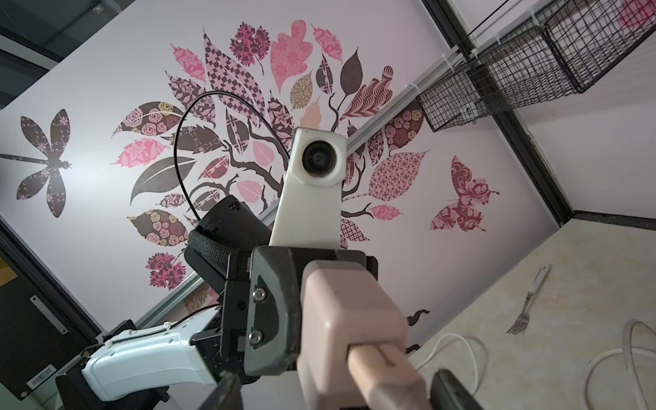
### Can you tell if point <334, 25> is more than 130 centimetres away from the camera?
No.

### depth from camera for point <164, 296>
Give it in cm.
71.1 centimetres.

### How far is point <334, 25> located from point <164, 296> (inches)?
27.2 inches.

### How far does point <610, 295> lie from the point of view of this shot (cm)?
48.6 centimetres.

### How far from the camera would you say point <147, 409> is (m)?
0.388 metres.

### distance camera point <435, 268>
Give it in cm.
75.5 centimetres.

